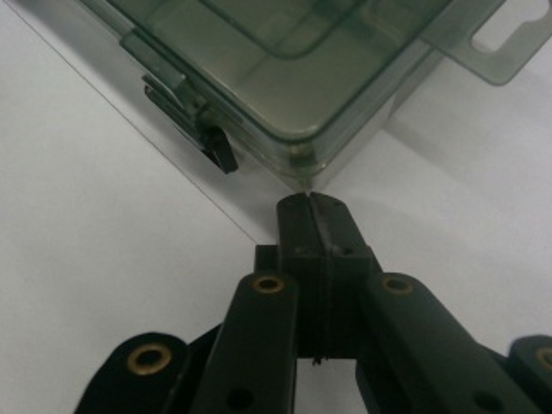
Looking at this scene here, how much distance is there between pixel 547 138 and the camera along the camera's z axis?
0.366 feet

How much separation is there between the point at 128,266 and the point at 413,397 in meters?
0.097

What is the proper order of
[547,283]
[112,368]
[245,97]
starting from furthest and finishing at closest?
[547,283]
[245,97]
[112,368]

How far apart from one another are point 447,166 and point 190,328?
0.092 m

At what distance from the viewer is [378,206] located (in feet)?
0.373

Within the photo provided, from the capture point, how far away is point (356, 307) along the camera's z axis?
7.6cm

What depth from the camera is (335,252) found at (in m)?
0.075

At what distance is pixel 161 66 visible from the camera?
0.085 metres

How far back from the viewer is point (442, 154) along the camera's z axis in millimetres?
115

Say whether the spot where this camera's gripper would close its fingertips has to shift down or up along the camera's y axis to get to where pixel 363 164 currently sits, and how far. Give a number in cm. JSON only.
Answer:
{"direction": "up", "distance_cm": 2.0}

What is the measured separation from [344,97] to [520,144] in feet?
0.235

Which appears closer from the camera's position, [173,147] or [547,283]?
[547,283]

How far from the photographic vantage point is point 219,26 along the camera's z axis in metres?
0.080

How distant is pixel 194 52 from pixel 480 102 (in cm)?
9.0

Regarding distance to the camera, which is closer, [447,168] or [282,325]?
[282,325]

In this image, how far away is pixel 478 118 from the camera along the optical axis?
0.380 feet

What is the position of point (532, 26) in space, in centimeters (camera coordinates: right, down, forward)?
(5.7, -4.0, 8.3)

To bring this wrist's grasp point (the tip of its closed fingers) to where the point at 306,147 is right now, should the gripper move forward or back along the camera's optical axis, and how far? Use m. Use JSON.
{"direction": "back", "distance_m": 0.039}

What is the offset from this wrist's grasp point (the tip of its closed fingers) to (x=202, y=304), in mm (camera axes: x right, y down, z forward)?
(-31, 24, 2)

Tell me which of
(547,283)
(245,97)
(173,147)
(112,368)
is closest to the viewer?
(112,368)

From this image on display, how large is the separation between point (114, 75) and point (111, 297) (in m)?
0.082

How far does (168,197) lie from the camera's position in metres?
0.125

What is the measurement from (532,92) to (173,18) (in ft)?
0.352

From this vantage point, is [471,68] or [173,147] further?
[173,147]

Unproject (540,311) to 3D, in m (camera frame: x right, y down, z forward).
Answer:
(0.072, 0.028, 0.101)

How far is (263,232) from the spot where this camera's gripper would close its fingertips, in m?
0.013

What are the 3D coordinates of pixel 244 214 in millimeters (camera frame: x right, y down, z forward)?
(-10, 2, 119)
